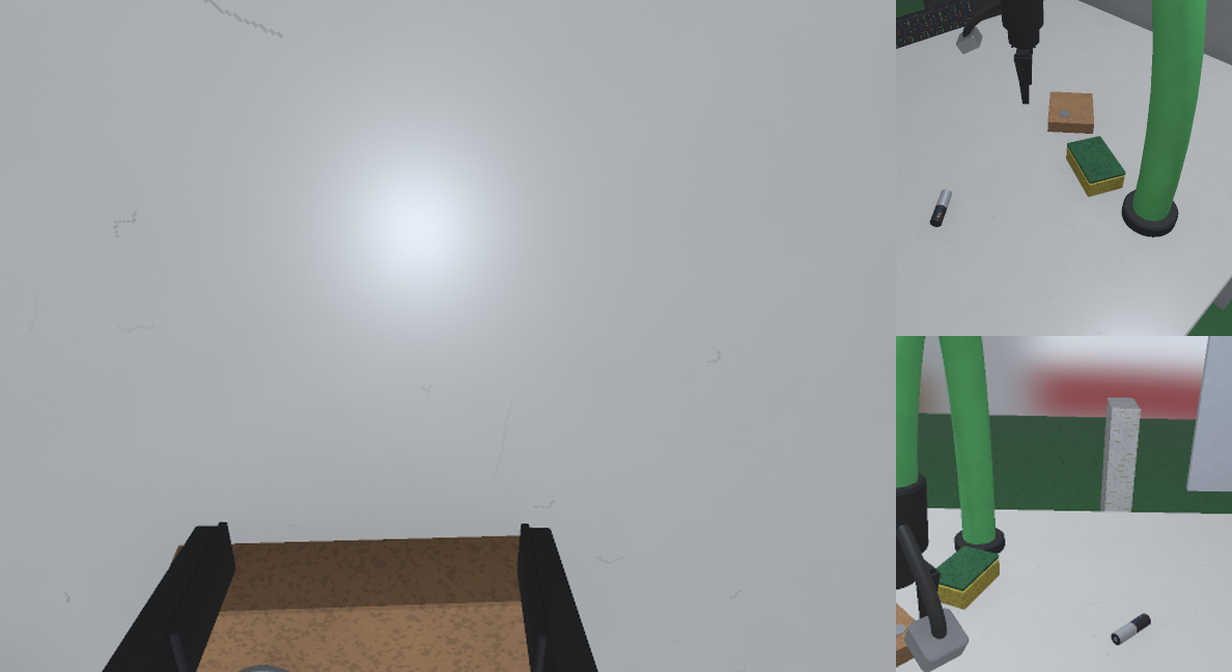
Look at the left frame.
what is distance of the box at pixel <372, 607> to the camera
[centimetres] 17.0 centimetres.
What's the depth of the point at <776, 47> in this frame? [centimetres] 13.2 centimetres.
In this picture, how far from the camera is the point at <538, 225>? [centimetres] 14.8 centimetres.
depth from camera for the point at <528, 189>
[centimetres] 14.4 centimetres.
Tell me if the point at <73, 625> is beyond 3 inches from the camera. Yes.
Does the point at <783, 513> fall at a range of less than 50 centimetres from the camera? Yes.
